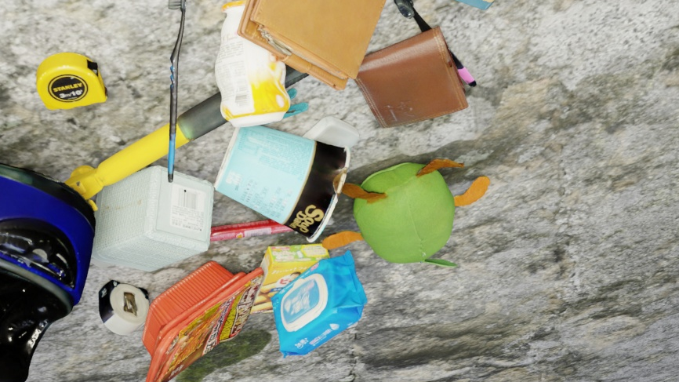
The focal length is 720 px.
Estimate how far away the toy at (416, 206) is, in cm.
90.5
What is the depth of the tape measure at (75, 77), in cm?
66.0
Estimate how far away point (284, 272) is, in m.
1.016
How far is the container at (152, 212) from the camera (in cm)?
77.2
